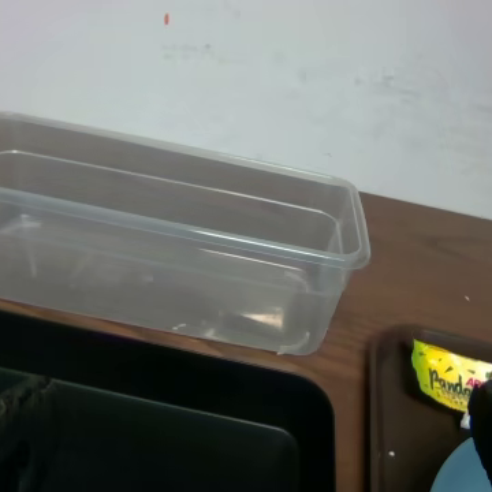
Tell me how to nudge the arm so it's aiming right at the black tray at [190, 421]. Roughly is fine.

left 2 inches, down 6 inches

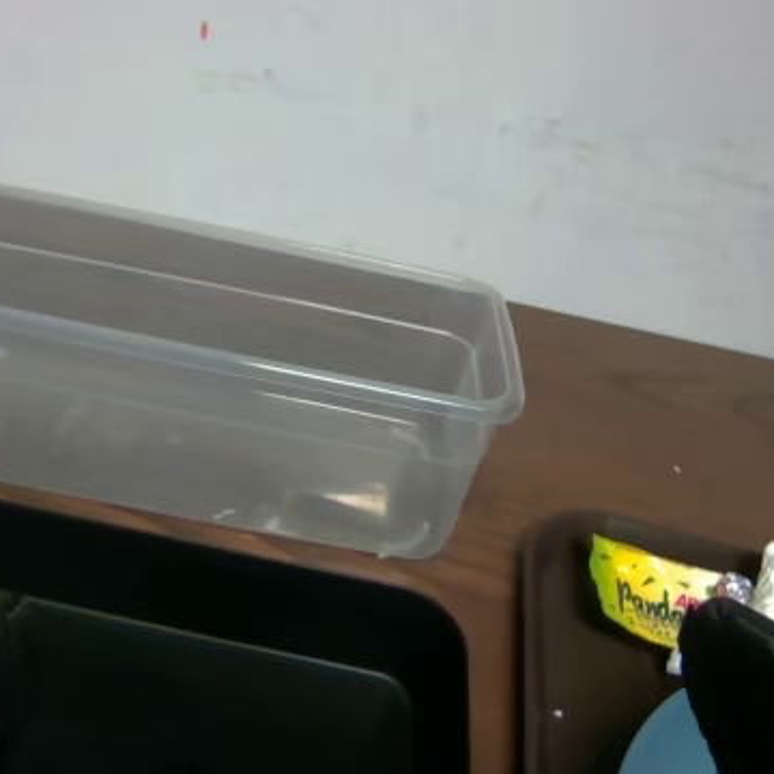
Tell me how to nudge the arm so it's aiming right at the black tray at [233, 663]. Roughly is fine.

left 2 inches, down 6 inches

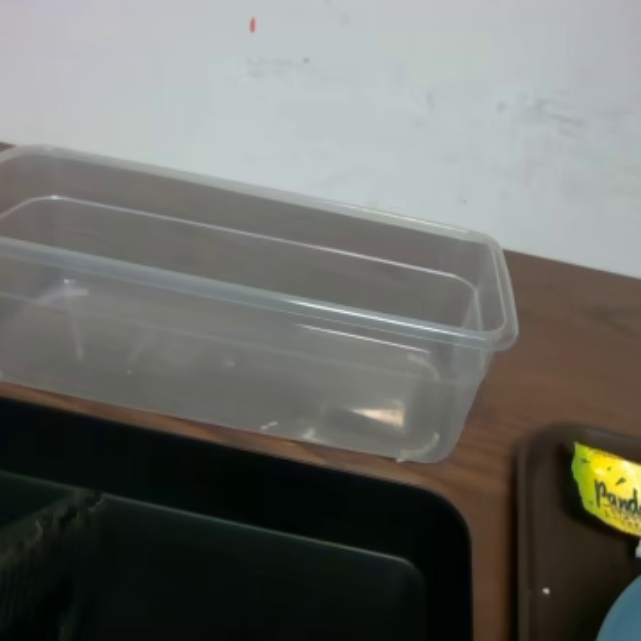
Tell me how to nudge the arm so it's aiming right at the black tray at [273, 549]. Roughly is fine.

left 2 inches, down 6 inches

